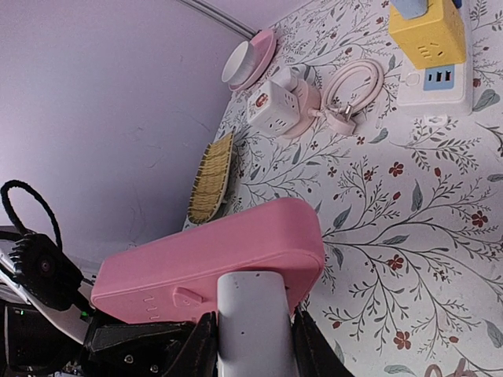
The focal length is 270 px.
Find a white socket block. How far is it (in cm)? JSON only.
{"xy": [273, 111], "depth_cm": 35.6}
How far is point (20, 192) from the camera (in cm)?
53.7
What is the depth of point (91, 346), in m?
0.137
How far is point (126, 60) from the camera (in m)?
0.645
